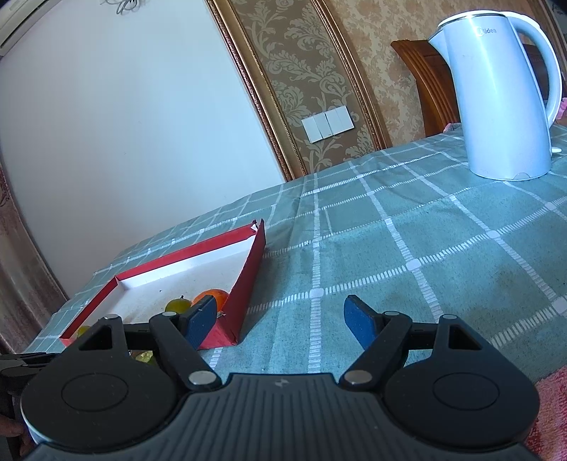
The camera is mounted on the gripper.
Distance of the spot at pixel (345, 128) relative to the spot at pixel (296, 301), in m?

0.806 meters

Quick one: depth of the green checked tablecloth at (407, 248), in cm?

23.5 centimeters

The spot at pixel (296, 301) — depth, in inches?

9.2 inches

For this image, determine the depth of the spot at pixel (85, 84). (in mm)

740 millimeters

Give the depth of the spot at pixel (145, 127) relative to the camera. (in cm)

85.2 centimeters

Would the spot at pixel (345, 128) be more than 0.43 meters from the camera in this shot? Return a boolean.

True

